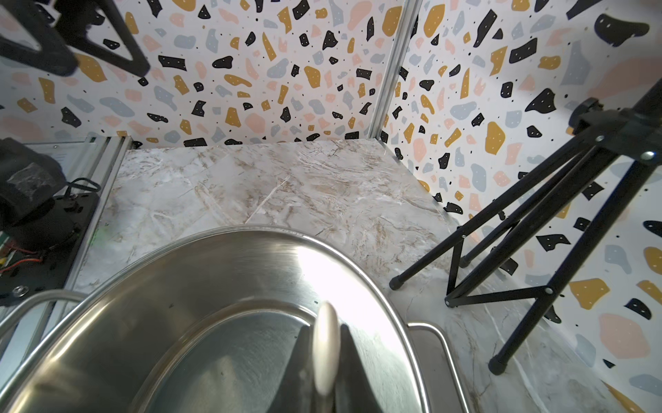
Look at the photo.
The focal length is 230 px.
<question>Guess how far pixel (64,194) is from the lens. Give it in centimetres. Answer in JSON.</question>
<answer>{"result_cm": 41.7}</answer>
<question>is pixel (445,315) nearer to camera compared to pixel (438,30)
Answer in JSON.</question>
<answer>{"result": true}</answer>
<question>Pixel (495,182) is how far from the camera, in centimetres? Answer in JSON.</question>
<answer>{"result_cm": 49.0}</answer>
<question>Which of these two is further from the camera: pixel (258,40), pixel (174,263)? Answer in JSON.</question>
<answer>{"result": "pixel (258,40)"}</answer>
<question>Could you tell me how far apart pixel (64,194) and pixel (438,30) really are, in centimetres? Answer in JSON.</question>
<answer>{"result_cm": 84.7}</answer>
<question>Between pixel (597,164) and pixel (174,263), how far is it, in centimetres? Answer in JSON.</question>
<answer>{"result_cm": 40.2}</answer>
